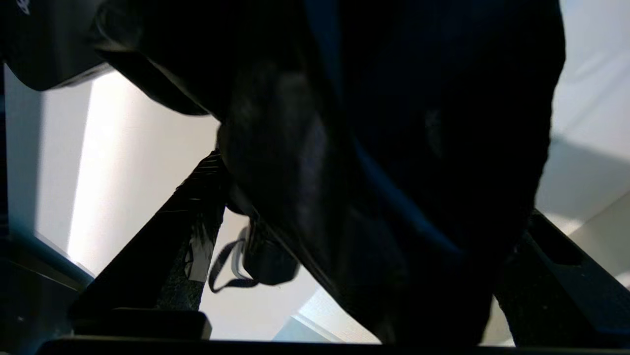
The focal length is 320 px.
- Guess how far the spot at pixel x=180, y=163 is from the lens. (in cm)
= 24.8
